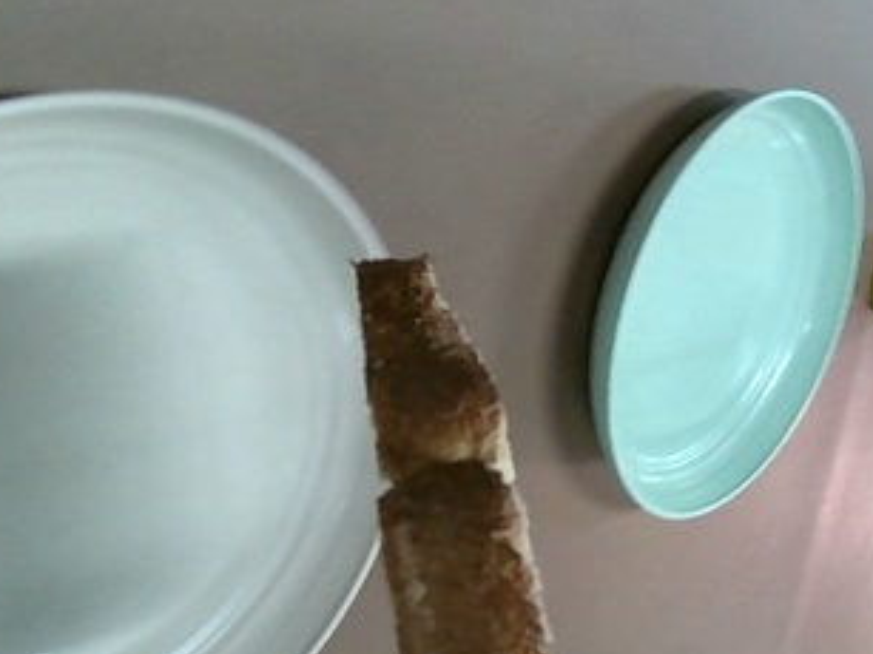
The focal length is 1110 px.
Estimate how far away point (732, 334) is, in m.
0.54
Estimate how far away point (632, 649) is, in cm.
59.1
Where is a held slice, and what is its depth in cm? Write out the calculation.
Location: (467, 624)
Edge pixels: (391, 597), (536, 568)
Span in pixels = √((536 - 391)² + (597 - 568)²) = 148 px
Real span ≈ 1.6 cm
Distance from the camera = focal length × real span / span in pixels = 1110 × 1.6 / 148 = 12.0 cm
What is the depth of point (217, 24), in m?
0.28
